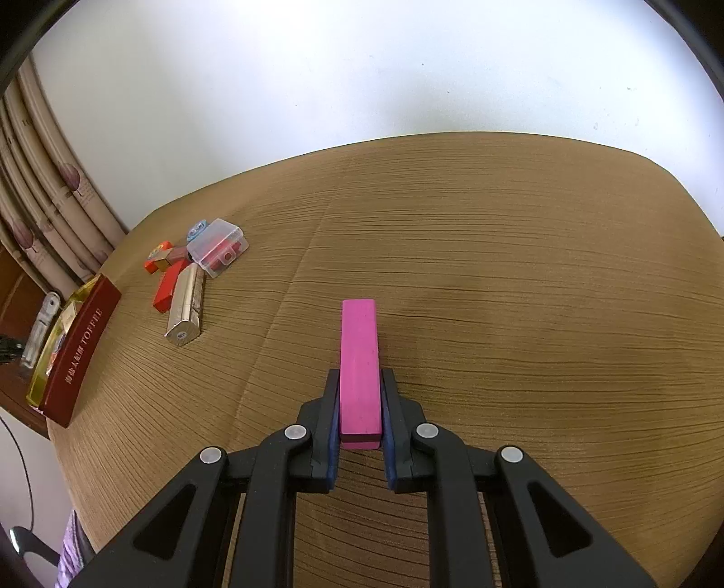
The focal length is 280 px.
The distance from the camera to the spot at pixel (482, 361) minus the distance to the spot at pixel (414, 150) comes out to -16 cm.
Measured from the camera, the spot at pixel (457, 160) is 25 cm away.
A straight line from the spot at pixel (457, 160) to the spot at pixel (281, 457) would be 29 cm long.
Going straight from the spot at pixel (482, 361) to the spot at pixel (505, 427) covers 3 cm.
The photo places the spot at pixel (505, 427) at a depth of 10 cm.
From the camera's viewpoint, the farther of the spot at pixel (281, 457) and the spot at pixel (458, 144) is the spot at pixel (458, 144).
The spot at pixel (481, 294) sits 15 cm from the camera.
